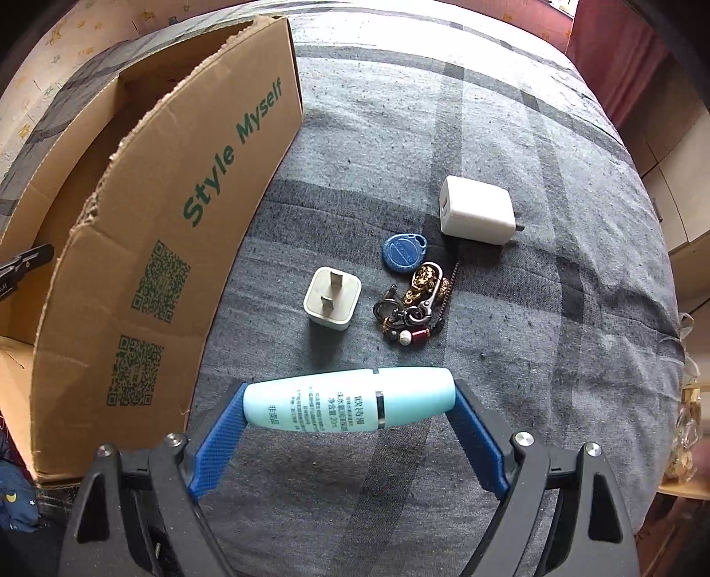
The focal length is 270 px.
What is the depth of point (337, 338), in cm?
16.3
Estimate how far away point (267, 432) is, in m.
0.145
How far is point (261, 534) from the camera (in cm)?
12.4
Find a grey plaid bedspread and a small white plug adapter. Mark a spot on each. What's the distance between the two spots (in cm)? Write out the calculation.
Grey plaid bedspread: pixel (560, 331), depth ~ 15.5 cm
Small white plug adapter: pixel (333, 291), depth ~ 14.5 cm
Offset in the image plane ~ 16.3 cm
Depth offset = 15.5 - 14.5 = 1.0 cm
Total distance = sqrt(offset in the image plane**2 + depth offset**2) = sqrt(16.3**2 + 1.0**2) = 16.3 cm
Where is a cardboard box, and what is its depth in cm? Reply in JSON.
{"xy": [161, 201], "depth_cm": 9.1}
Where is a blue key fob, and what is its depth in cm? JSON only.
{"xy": [403, 251], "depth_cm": 17.3}
